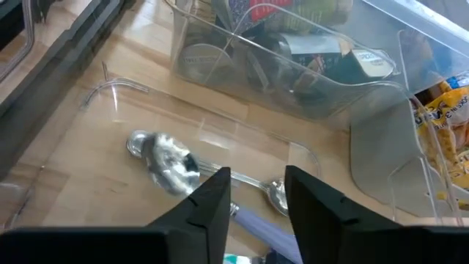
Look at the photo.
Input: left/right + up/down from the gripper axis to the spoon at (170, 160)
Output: Left: 2.3 in, down: 0.9 in.
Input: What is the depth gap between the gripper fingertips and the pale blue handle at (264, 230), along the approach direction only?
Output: 2.1 in.
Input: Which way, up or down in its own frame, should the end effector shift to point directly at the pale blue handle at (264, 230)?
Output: Down.
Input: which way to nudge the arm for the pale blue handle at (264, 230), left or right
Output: Right.
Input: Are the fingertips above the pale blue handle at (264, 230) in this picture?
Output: Yes.
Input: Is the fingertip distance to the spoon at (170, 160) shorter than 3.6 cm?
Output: No.
